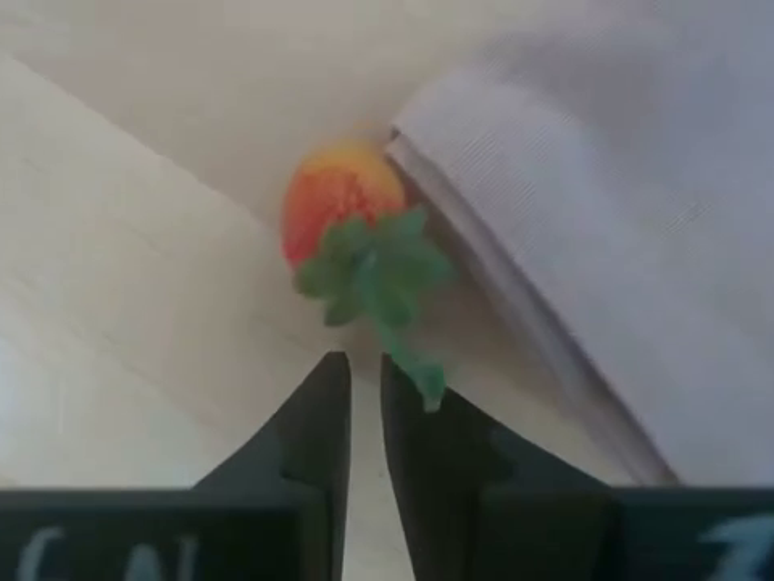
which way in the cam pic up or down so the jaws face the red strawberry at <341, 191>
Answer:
I'd say up.
